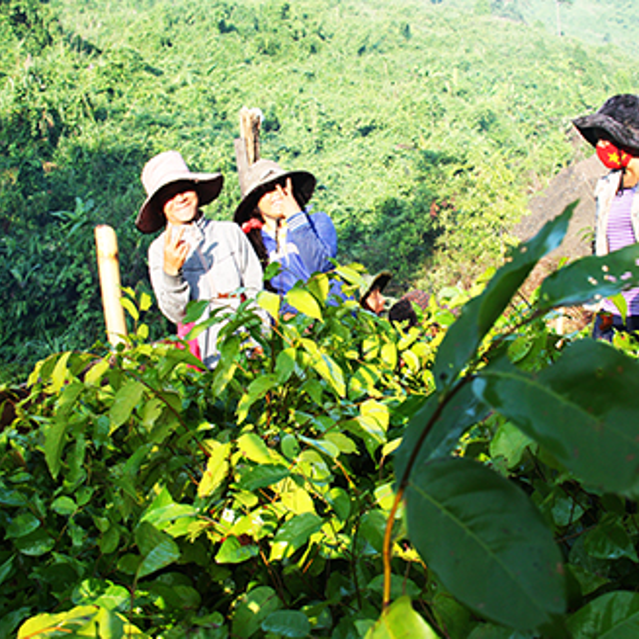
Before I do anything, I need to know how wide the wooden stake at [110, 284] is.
0.07 metres
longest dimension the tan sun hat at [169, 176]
0.37 metres
